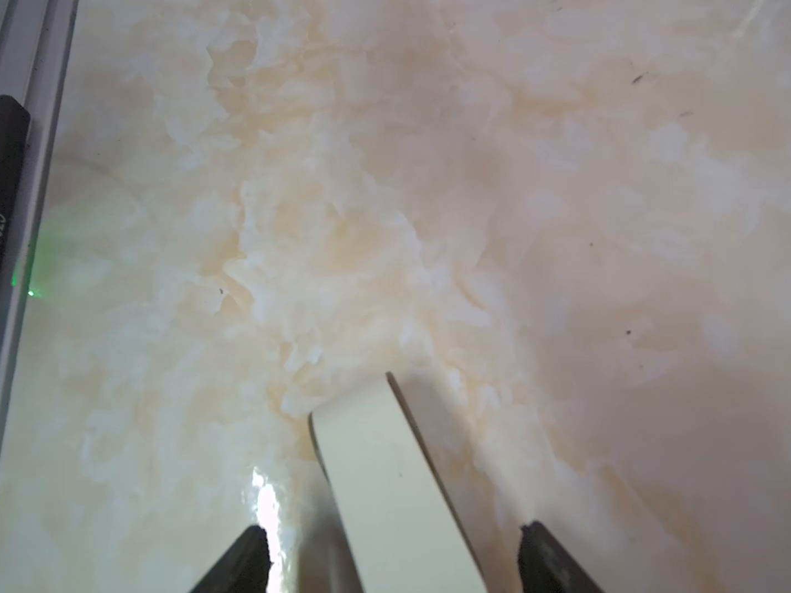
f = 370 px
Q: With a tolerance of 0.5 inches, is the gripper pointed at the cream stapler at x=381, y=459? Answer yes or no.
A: No
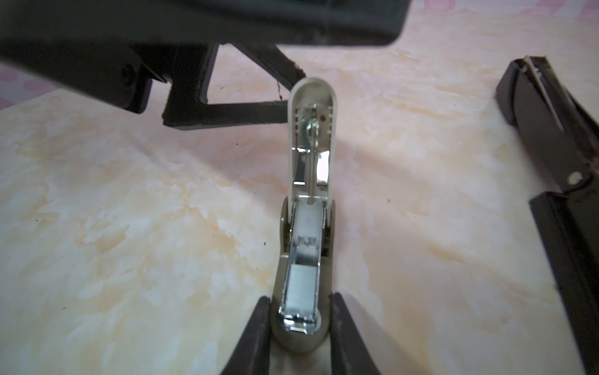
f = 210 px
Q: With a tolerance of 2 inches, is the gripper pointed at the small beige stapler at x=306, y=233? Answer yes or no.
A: Yes
